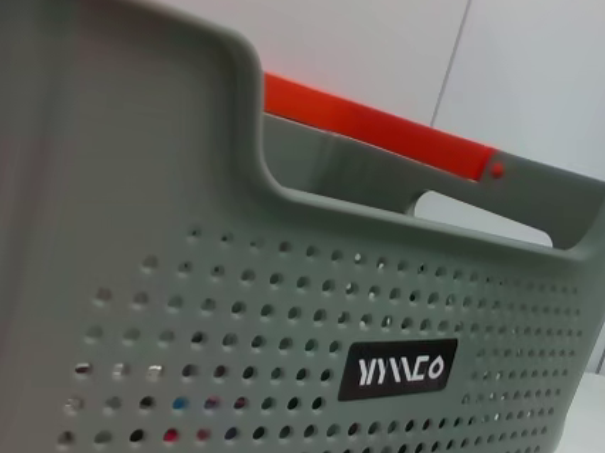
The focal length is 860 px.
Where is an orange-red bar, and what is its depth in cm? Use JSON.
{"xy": [293, 101], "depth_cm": 53.6}
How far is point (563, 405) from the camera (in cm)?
42.7
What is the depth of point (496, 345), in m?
0.356
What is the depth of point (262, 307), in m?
0.260
